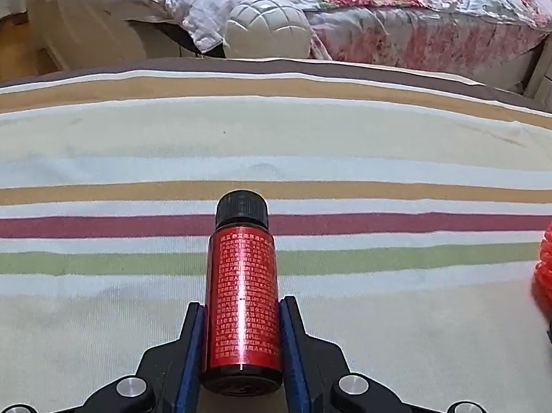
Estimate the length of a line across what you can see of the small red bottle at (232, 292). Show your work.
True size ≈ 2.1 cm
Endpoints: (206, 292), (276, 292)
Size in pixels = 276 − 206 = 70 px
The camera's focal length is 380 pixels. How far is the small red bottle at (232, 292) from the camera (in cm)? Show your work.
Depth = focal length × true size ÷ size in pixels = 380 × 2.1 ÷ 70 = 11.4 cm
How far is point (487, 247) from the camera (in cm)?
16.0
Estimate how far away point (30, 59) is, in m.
1.644
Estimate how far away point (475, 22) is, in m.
0.671
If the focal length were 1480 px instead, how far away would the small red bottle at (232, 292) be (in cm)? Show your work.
Depth = focal length × true size ÷ size in pixels = 1480 × 2.1 ÷ 70 = 44.4 cm
